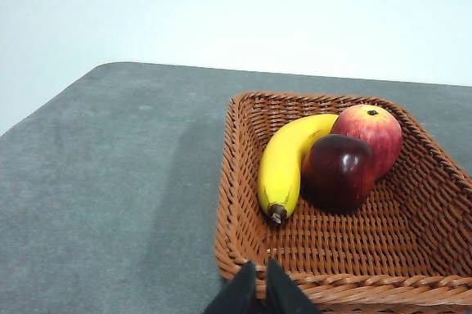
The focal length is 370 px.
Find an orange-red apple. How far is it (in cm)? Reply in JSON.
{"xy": [372, 132], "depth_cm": 33.9}
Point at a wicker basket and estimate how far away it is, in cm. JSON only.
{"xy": [452, 223], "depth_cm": 28.1}
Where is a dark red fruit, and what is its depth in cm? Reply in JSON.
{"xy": [339, 171], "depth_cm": 30.4}
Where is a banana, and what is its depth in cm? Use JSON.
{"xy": [283, 161], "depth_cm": 32.5}
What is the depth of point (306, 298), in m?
0.10
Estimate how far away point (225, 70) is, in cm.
70.4
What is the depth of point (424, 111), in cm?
59.2
